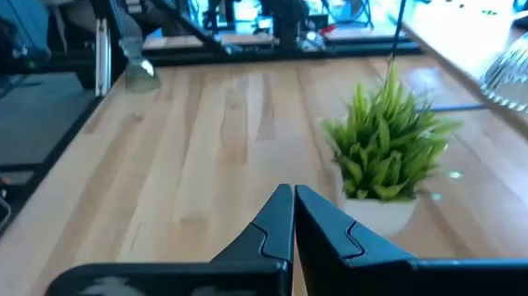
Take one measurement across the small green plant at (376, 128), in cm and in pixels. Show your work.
Real size ~ 9.1 cm
Edge pixels: (350, 101), (425, 178)
Apparent size = sqrt((425 - 350)**2 + (178 - 101)**2) = 107 px
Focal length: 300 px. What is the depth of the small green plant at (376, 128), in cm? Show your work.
Depth = focal length * real size / apparent size = 300 * 9.1 / 107 = 25.5 cm
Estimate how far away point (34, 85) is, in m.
2.55
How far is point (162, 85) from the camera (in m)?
0.60
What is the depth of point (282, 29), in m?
0.65
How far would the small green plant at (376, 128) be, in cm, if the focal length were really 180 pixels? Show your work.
Depth = focal length * real size / apparent size = 180 * 9.1 / 107 = 15.3 cm
